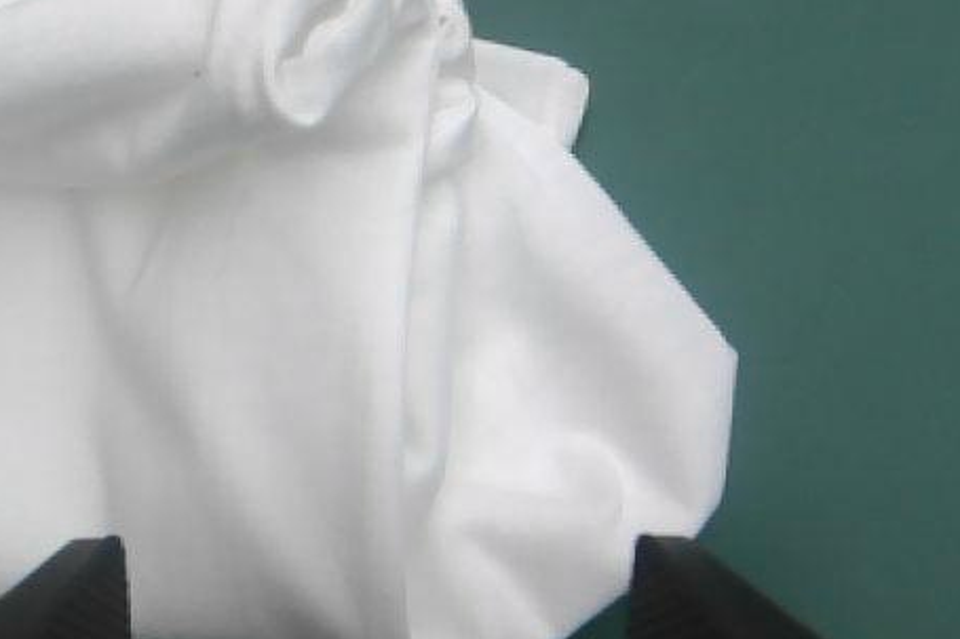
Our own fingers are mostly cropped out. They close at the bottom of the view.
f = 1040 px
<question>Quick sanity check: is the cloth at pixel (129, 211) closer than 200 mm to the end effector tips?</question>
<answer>yep</answer>
